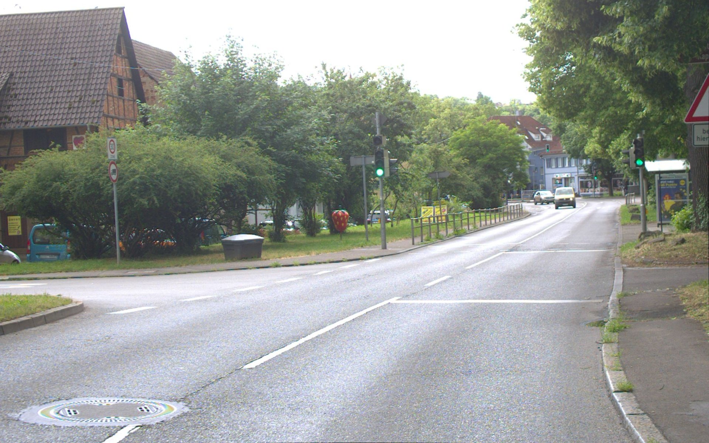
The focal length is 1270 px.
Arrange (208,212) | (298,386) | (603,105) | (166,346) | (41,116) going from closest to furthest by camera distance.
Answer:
(298,386), (166,346), (208,212), (603,105), (41,116)

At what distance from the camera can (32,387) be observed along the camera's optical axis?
410 inches

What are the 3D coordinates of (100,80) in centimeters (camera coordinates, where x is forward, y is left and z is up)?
(5787, 1151, 621)

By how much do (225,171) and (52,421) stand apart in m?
26.9

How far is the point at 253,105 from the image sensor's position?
44686 millimetres

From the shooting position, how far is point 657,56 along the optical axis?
48.4 ft

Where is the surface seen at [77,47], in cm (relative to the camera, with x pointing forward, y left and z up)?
(5925, 1286, 788)

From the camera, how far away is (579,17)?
16.8m

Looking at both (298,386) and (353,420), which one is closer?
(353,420)

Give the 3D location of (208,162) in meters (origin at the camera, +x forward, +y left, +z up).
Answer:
(35.59, 4.03, 1.53)

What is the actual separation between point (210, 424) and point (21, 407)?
1.62 meters

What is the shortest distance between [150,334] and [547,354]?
4944 mm

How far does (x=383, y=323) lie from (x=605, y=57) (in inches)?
192

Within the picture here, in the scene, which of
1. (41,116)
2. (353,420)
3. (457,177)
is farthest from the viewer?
(457,177)

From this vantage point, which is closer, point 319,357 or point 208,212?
point 319,357

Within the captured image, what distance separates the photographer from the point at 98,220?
121 ft

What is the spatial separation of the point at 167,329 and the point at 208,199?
20597mm

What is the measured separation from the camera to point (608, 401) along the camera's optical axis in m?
9.90

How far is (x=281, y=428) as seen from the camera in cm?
870

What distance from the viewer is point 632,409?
9.02m

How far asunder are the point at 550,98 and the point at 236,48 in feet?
37.3

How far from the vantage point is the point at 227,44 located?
151 ft

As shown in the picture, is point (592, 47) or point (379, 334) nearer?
point (379, 334)
